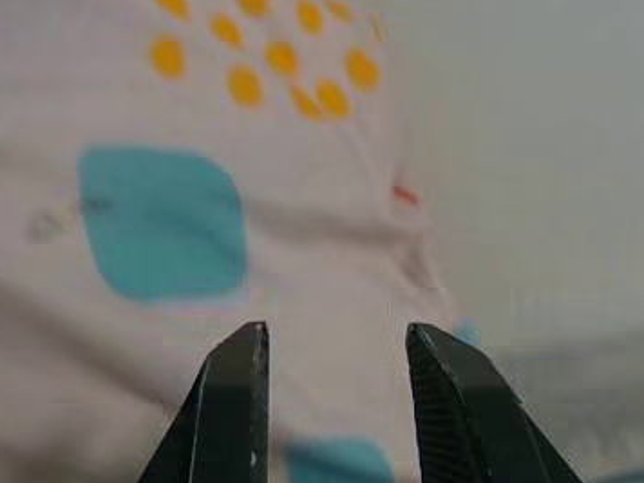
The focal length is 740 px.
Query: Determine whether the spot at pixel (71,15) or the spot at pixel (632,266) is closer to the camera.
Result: spot at pixel (71,15)
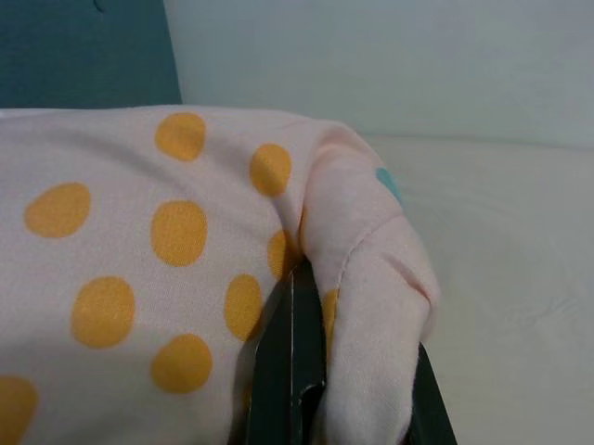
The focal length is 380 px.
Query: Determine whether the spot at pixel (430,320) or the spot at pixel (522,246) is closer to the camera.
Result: spot at pixel (430,320)
